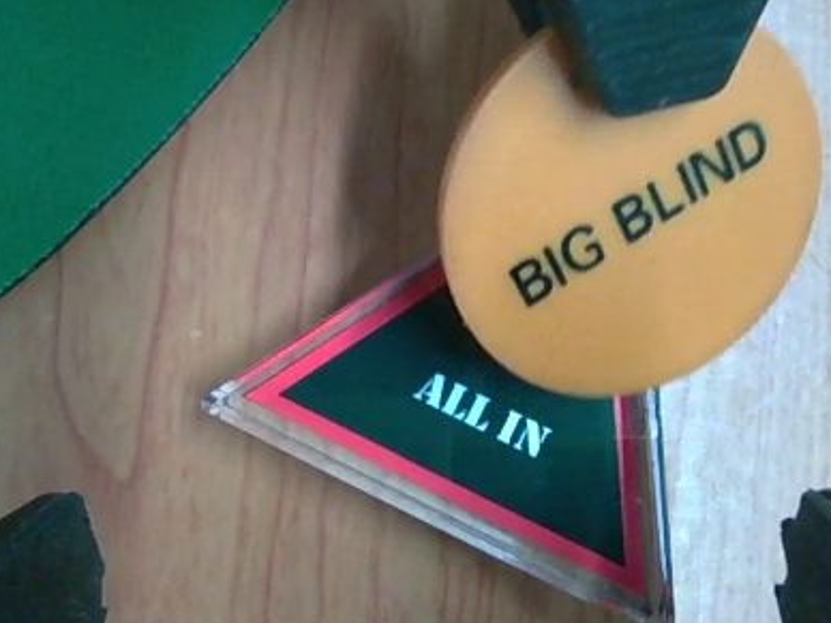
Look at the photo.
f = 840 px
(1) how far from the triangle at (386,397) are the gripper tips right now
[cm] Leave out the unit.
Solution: 2.3
